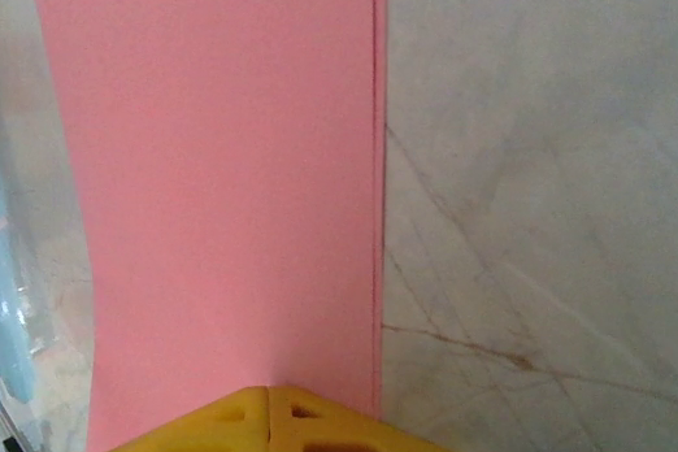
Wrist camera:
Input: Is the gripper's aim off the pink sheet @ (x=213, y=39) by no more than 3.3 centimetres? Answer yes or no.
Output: no
